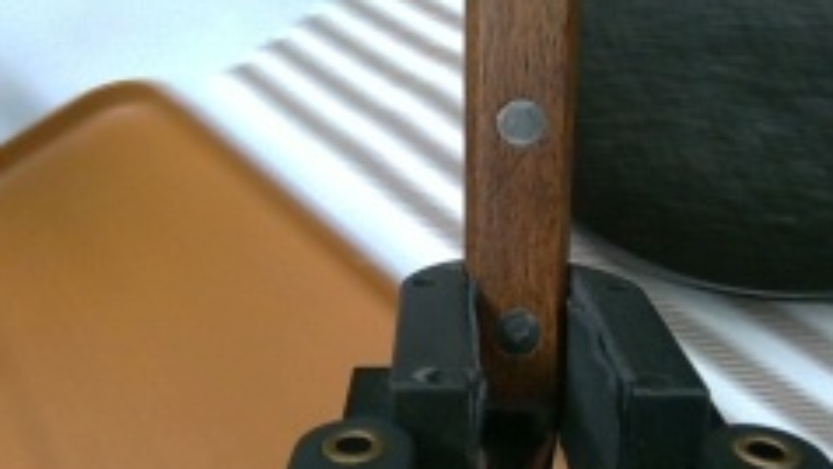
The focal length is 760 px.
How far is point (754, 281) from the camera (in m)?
0.233
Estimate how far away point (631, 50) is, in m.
0.325
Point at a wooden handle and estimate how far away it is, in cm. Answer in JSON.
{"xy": [537, 215], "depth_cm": 8.4}
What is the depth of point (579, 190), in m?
0.276
